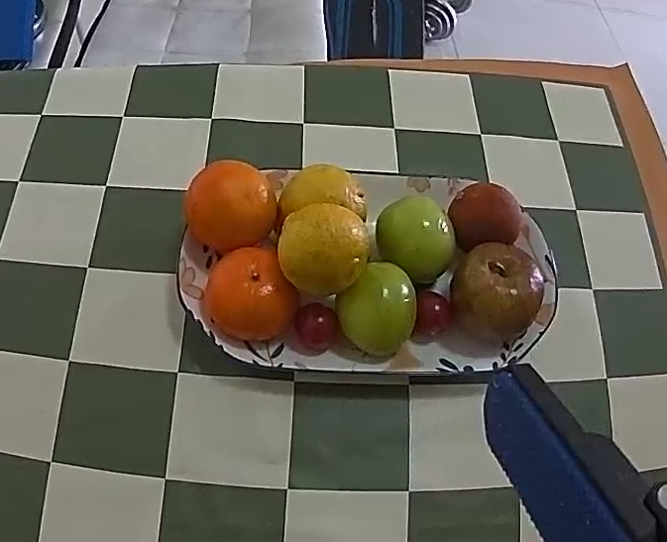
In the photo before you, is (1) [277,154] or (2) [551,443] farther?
(1) [277,154]

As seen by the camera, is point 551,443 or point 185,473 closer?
point 551,443

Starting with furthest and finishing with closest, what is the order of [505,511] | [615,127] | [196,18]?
[196,18] → [615,127] → [505,511]

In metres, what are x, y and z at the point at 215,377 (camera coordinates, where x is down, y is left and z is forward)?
(0.072, 0.077, 0.399)

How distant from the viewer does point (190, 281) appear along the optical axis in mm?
401

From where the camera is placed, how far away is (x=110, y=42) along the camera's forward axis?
0.915 m

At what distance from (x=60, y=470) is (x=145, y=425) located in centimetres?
6.5

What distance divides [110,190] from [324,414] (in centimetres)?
24.0

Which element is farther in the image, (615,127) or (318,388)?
(615,127)

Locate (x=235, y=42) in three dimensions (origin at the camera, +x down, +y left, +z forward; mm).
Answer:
(-375, 156, 940)

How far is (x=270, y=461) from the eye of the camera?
37.8 cm

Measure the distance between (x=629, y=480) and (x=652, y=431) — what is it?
1.294ft

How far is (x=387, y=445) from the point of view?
390 mm

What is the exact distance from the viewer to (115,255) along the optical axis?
1.410 feet

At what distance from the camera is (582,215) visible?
48.8cm

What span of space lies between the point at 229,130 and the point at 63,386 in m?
0.247

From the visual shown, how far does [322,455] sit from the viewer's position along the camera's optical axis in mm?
383

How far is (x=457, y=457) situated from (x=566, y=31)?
1668 millimetres

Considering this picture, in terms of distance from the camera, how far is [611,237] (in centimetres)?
48.2

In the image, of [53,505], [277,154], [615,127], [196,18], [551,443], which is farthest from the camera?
[196,18]

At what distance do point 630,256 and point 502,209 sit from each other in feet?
0.504

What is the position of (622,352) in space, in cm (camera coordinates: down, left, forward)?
(6.8, -22.7, 43.5)

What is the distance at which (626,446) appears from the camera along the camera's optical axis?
1.318ft
